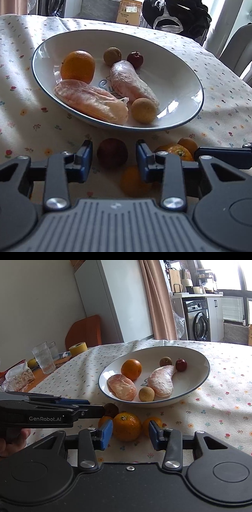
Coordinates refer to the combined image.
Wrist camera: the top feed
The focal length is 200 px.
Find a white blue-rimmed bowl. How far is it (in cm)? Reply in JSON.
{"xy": [174, 68], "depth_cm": 27.9}
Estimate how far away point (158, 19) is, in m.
1.133
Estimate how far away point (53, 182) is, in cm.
7.0
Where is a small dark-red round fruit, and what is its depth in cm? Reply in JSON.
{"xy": [112, 152], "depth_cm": 15.7}
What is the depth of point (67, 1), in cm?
200.7
